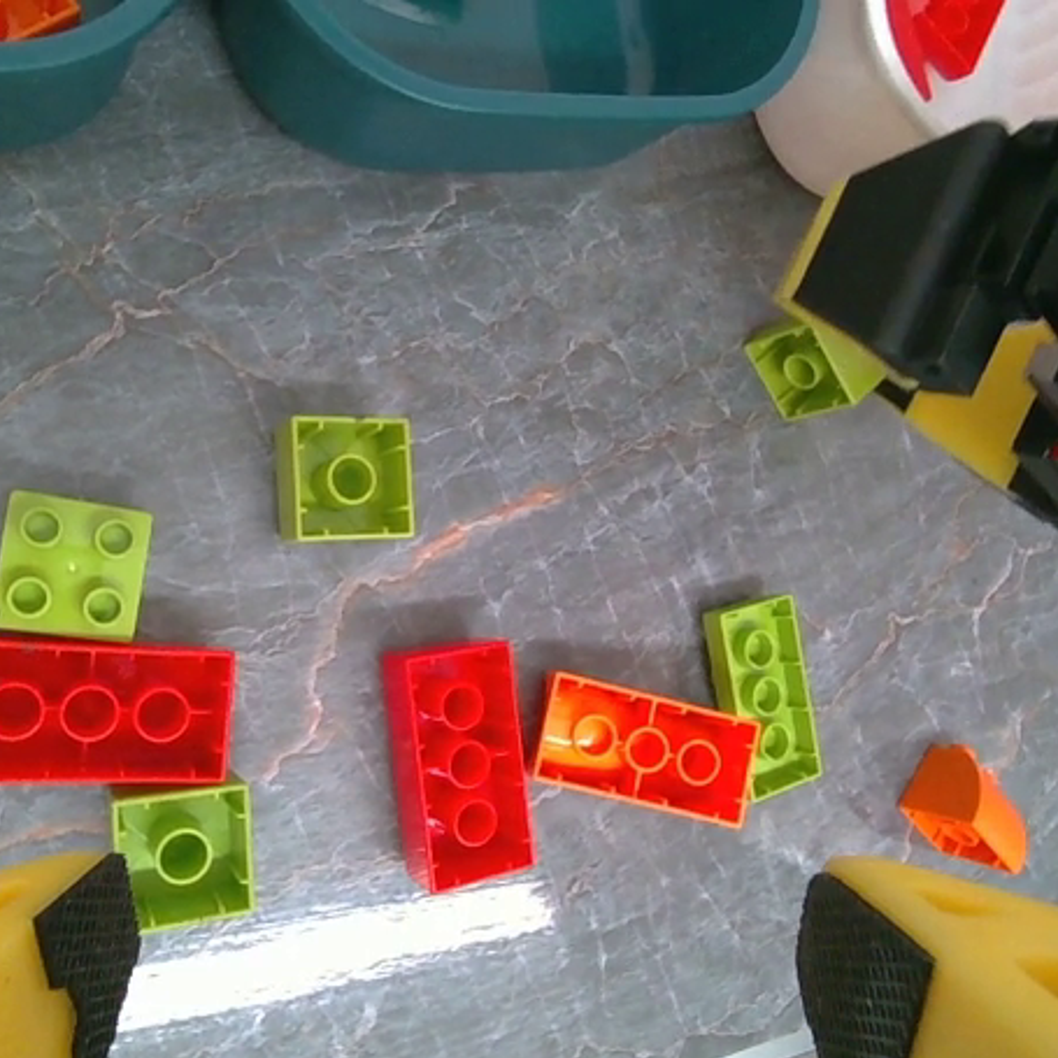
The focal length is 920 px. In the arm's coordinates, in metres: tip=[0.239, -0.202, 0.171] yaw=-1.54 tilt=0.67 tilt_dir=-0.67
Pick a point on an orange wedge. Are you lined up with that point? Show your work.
Orange wedge: pixel (959, 805)
Where the gripper would land, going straight down: (208, 732)
Offset right in the image ≈ 0.262 m
Offset up in the image ≈ -0.046 m
Image right, in the arm's axes = (cos(yaw), sin(yaw)) = (cos(-1.54), sin(-1.54)) = (0.031, -1.000)
Image up, in the arm's axes = (-sin(yaw), cos(yaw)) = (1.000, 0.031)
Move = offset right × image right + offset up × image up = 0.262 × (0.031, -1.000) + (-0.046) × (1.000, 0.031) = (-0.038, -0.263) m
New position = tip + move = (0.239, -0.202) + (-0.038, -0.263) = (0.201, -0.465) m
Length of the move = √((-0.038)² + (-0.263)²) = 0.266 m
Lined up (within 0.02 m)? 0.266 ≥ 0.02, so no
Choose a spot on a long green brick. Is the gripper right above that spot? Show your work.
Long green brick: pixel (763, 682)
Where the gripper would land, going straight down: (208, 732)
Offset right in the image ≈ 0.185 m
Offset up in the image ≈ 0.001 m
Image right, in the arm's axes = (cos(yaw), sin(yaw)) = (cos(-1.54), sin(-1.54)) = (0.031, -1.000)
Image up, in the arm's axes = (-sin(yaw), cos(yaw)) = (1.000, 0.031)
Move = offset right × image right + offset up × image up = 0.185 × (0.031, -1.000) + 0.001 × (1.000, 0.031) = (0.007, -0.185) m
New position = tip + move = (0.239, -0.202) + (0.007, -0.185) = (0.246, -0.387) m
Length of the move = √(0.007² + (-0.185)²) = 0.185 m
Lined up (within 0.02 m)? 0.185 ≥ 0.02, so no
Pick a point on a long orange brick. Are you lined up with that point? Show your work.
Long orange brick: pixel (645, 745)
Where the gripper would land, going straight down: (208, 732)
Offset right in the image ≈ 0.127 m
Offset up in the image ≈ -0.013 m
Image right, in the arm's axes = (cos(yaw), sin(yaw)) = (cos(-1.54), sin(-1.54)) = (0.031, -1.000)
Image up, in the arm's axes = (-sin(yaw), cos(yaw)) = (1.000, 0.031)
Move = offset right × image right + offset up × image up = 0.127 × (0.031, -1.000) + (-0.013) × (1.000, 0.031) = (-0.009, -0.127) m
New position = tip + move = (0.239, -0.202) + (-0.009, -0.127) = (0.230, -0.329) m
Length of the move = √((-0.009)² + (-0.127)²) = 0.127 m
Lined up (within 0.02 m)? 0.127 ≥ 0.02, so no
